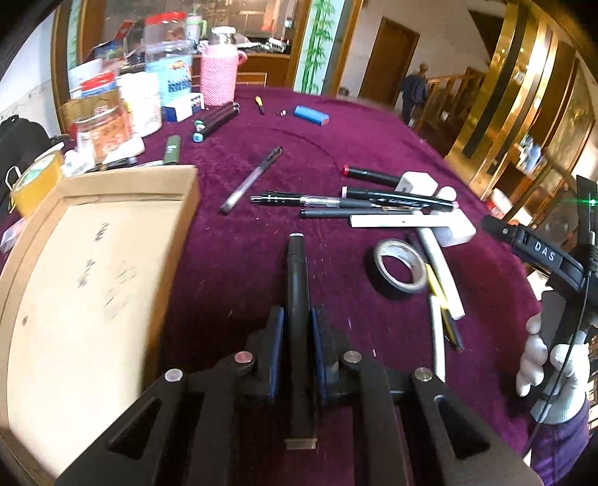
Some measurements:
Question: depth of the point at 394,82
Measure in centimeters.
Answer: 352.4 centimeters

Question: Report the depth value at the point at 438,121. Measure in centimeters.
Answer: 246.4 centimeters

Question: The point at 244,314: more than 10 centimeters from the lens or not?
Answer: yes

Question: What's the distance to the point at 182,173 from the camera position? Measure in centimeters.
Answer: 17.9 centimeters

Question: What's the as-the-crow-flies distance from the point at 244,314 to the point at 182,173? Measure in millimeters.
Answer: 134 millimeters

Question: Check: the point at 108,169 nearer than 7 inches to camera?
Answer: no

